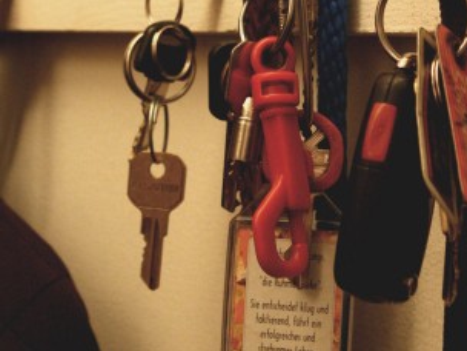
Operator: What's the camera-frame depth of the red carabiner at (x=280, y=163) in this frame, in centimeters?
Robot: 64.1 cm
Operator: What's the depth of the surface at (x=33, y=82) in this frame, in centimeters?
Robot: 83.9 cm
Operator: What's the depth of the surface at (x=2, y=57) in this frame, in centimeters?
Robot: 85.6 cm
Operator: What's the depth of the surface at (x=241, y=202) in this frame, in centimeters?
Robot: 67.0 cm
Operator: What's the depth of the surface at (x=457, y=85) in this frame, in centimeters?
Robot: 62.3 cm
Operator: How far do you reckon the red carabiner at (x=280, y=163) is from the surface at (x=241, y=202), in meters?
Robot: 0.035 m
